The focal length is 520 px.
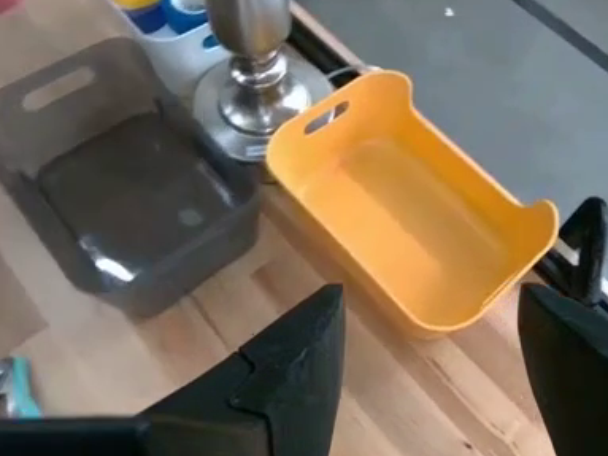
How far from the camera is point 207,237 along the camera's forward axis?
0.366 metres

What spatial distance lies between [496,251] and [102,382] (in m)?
0.321

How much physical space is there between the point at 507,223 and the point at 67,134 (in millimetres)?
385

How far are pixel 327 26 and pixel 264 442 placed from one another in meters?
1.850

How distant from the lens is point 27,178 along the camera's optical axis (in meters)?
0.470

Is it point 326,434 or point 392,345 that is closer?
point 326,434

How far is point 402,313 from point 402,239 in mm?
106

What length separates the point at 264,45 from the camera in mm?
384

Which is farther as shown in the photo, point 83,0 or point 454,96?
point 454,96

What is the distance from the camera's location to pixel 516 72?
1.654 metres

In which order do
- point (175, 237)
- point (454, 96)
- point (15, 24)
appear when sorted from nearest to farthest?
point (175, 237), point (15, 24), point (454, 96)

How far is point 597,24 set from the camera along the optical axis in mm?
1755

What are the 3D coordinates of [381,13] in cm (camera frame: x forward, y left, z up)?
(179.0, -27.9, 76.4)

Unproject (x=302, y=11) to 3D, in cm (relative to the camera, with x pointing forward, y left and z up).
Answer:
(56.0, 0.0, 23.5)

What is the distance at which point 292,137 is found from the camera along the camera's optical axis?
409mm

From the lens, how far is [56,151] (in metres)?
0.484

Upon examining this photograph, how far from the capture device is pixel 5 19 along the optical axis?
22.54 inches

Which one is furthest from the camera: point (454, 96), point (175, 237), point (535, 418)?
point (454, 96)

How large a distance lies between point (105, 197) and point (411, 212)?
0.263m

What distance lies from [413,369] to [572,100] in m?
1.548

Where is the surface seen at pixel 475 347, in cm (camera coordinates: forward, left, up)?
(39.5, -13.7, -9.5)

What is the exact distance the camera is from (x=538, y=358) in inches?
3.48

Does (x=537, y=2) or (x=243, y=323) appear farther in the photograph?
(x=537, y=2)
